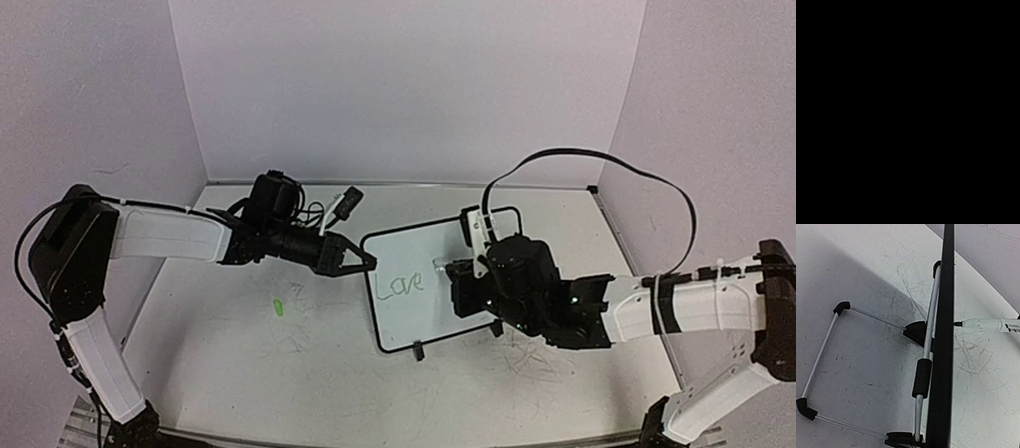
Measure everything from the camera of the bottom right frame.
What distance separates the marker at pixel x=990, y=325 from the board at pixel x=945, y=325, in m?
0.099 meters
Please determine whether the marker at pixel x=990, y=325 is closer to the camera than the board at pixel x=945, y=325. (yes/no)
No
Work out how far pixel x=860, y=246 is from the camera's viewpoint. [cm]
40.1 centimeters
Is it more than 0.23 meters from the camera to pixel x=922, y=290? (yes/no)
Yes
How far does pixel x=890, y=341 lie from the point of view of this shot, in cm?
32.5 centimeters
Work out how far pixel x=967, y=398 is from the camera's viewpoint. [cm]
34.4 centimeters
